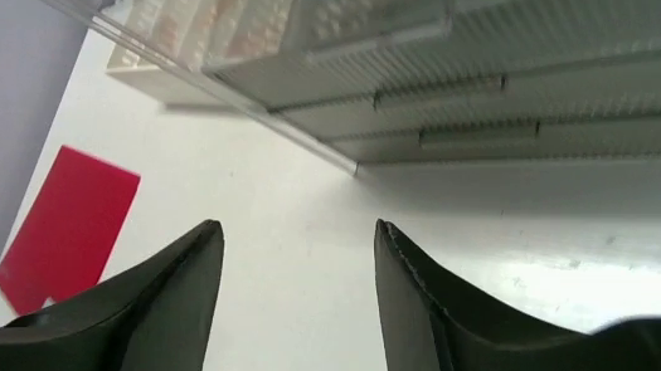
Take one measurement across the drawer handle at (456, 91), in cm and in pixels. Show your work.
Real size: about 6.9 cm
Opposite edges: (372, 102), (506, 85)
Size in the image = sqrt((506 - 372)^2 + (102 - 85)^2) = 135 px
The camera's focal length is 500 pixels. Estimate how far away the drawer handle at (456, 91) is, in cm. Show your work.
Depth = focal length * real size / size in the image = 500 * 6.9 / 135 = 25.6 cm
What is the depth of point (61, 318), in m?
0.07
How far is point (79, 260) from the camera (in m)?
0.66
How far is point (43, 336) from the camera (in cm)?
6.2
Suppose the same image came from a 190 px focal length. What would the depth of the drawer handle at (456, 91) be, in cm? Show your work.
Depth = focal length * real size / size in the image = 190 * 6.9 / 135 = 9.7 cm
